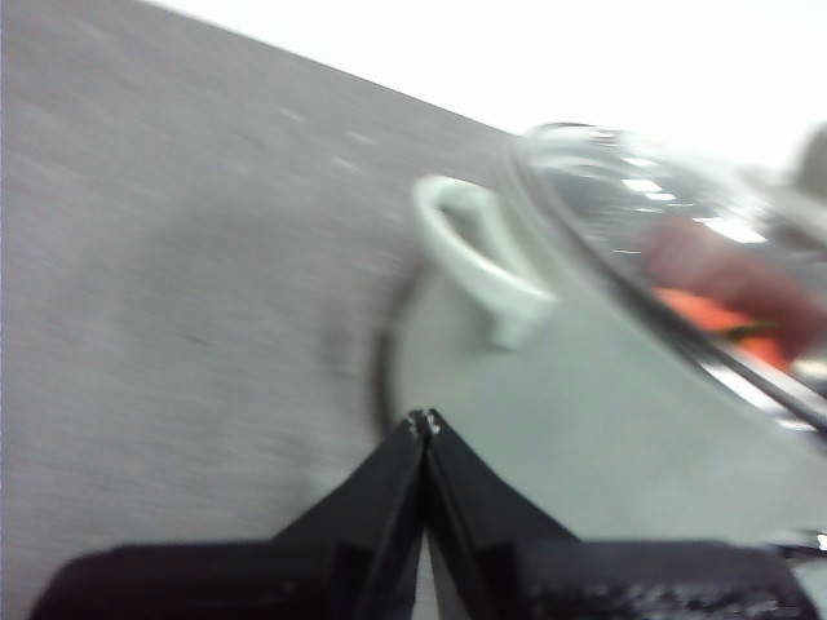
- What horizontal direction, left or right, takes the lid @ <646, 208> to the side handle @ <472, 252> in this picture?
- left
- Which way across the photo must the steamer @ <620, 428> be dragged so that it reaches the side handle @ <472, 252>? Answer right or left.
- left
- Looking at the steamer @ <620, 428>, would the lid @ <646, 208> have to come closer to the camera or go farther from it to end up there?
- closer
